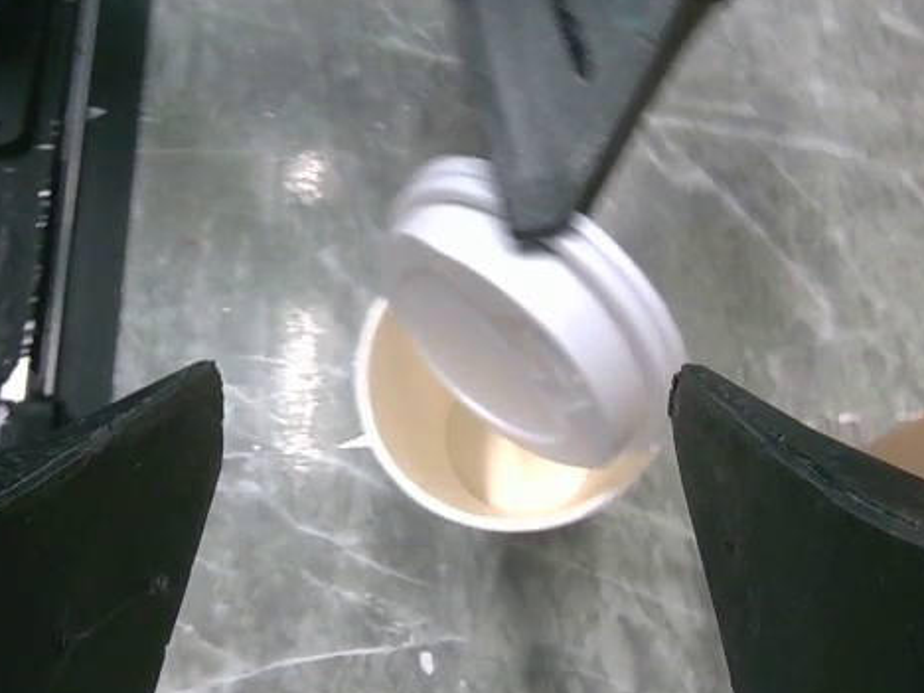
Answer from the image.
Q1. Check the distance from my fingertips to the white domed lid. Use cm.
A1. Around 2.5 cm to the white domed lid.

